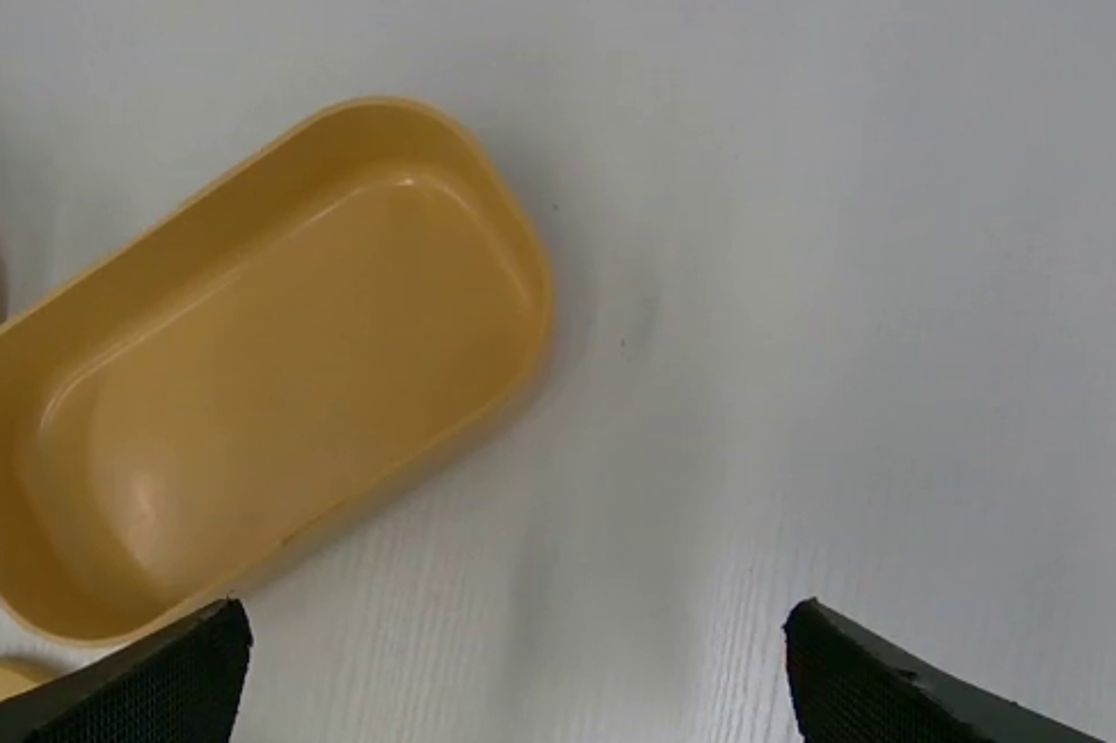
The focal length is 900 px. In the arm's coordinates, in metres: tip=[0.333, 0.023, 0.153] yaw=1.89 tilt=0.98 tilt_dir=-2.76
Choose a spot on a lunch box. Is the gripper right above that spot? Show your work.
Lunch box: at (248, 364)
Going straight down, the gripper lands at: (549, 604)
Error right in the picture ≈ -0.100 m
Error up in the picture ≈ 0.078 m
Picture right, in the arm's axes = (cos(yaw), sin(yaw)) = (cos(1.89), sin(1.89)) = (-0.314, 0.949)
Picture up, in the arm's axes = (-sin(yaw), cos(yaw)) = (-0.949, -0.314)
Move = error right × picture right + error up × picture up = -0.100 × (-0.314, 0.949) + 0.078 × (-0.949, -0.314) = (-0.043, -0.119) m
Target = tip + move = (0.333, 0.023) + (-0.043, -0.119) = (0.290, -0.096) m
Distance to move = √((-0.043)² + (-0.119)²) = 0.127 m
Lined up (within 0.02 m)? 0.127 ≥ 0.02, so no
